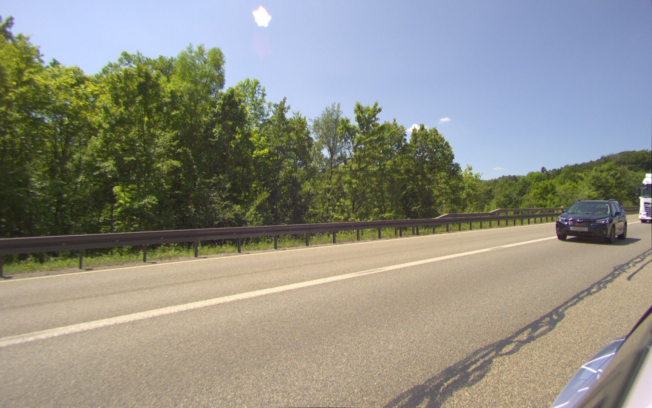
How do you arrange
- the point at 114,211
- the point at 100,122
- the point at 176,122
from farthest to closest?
the point at 114,211, the point at 176,122, the point at 100,122

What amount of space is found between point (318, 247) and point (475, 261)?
4.80 metres

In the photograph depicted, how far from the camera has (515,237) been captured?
47.5 feet

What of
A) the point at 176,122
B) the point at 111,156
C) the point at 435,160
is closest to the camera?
the point at 111,156

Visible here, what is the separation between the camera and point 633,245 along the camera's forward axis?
12.1 metres

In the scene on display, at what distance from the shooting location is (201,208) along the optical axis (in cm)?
1662

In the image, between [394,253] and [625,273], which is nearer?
[625,273]

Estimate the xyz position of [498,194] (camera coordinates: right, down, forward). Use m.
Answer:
(41.82, -1.17, 79.63)

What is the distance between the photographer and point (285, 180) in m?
26.6

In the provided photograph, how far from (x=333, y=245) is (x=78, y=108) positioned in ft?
44.4

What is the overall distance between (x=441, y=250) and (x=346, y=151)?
16189 millimetres

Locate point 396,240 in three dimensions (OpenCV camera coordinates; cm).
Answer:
(290, 152, 1312)

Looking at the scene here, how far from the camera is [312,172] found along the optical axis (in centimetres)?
2559

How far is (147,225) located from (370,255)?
1185 cm

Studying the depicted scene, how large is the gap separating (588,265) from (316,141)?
20.1 metres

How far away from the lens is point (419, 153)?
1187 inches

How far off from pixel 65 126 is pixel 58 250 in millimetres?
13495

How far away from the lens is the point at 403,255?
9445 mm

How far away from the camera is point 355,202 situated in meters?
23.6

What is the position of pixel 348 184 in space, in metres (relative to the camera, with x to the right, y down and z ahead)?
(1.72, -0.97, 21.94)

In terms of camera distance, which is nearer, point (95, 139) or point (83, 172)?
point (95, 139)

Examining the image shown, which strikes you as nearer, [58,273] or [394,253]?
[58,273]

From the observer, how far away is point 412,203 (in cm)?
3172
